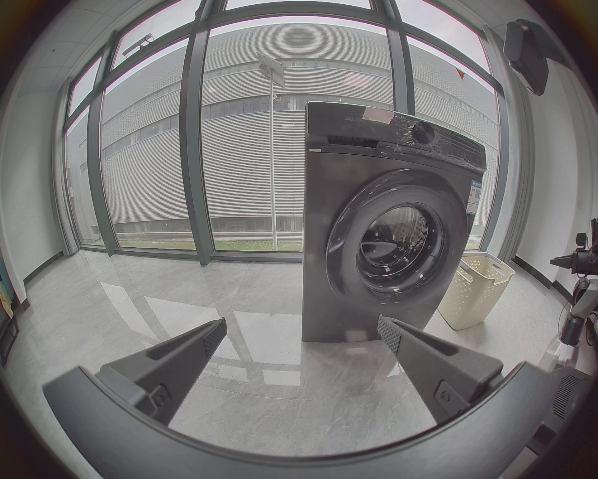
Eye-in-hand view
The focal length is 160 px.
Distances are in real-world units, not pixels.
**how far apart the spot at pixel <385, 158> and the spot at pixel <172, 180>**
1.435 metres

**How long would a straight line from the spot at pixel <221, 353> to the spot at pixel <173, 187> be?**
1.238 metres

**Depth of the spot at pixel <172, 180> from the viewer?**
1.045 metres

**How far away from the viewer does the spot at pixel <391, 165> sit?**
0.336 metres

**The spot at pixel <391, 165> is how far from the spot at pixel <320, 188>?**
0.185 metres

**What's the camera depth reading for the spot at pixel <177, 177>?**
1.037 metres

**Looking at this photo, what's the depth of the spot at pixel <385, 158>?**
0.330 metres

